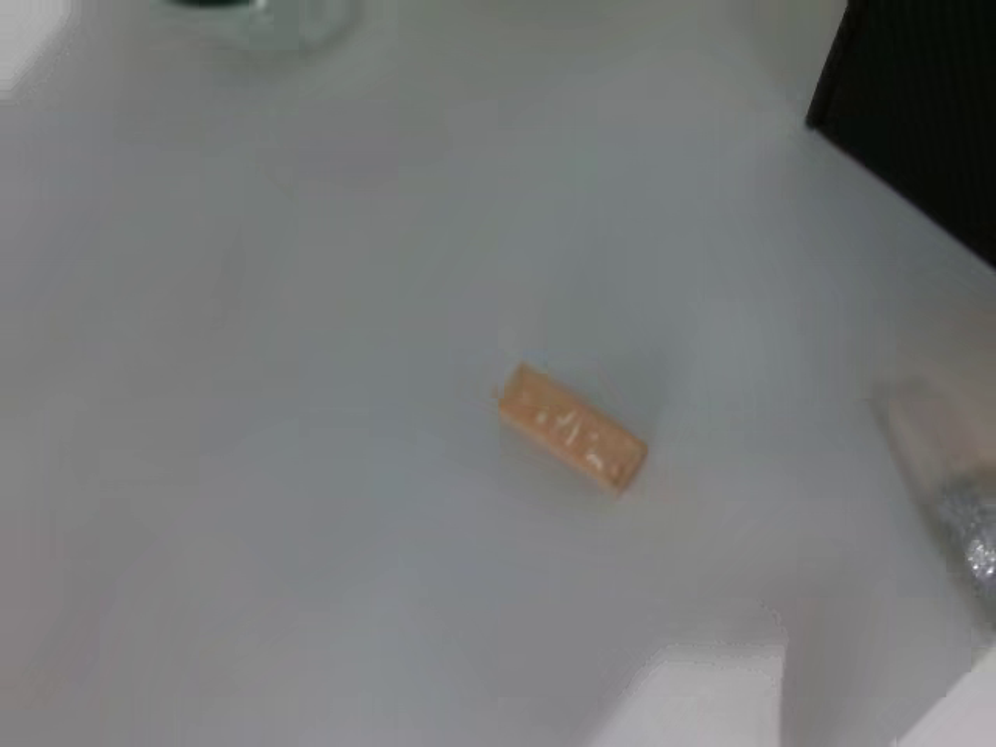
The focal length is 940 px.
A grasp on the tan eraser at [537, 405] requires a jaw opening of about 1.2 cm.
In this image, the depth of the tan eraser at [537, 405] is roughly 20.2 cm.
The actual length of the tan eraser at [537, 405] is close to 3.3 cm.
